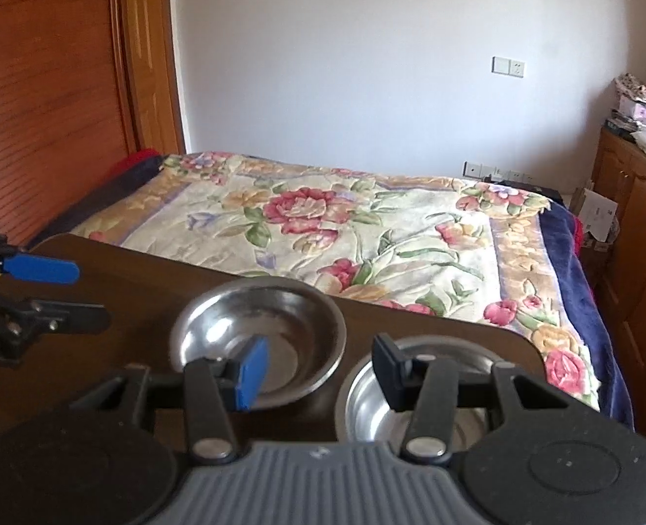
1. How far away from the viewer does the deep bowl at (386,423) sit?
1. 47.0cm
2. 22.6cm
2. 22.6cm
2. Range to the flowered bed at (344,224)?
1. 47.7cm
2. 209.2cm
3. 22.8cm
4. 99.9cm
4. 99.9cm
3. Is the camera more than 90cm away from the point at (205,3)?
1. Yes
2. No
1. Yes
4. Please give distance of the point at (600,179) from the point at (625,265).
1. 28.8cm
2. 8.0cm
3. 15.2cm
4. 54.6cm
4. 54.6cm
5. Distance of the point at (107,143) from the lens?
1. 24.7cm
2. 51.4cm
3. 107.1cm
3. 107.1cm
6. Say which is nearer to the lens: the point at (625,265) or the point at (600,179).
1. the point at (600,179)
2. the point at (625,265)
2. the point at (625,265)
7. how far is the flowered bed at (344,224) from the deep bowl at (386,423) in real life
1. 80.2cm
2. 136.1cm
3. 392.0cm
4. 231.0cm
1. 80.2cm
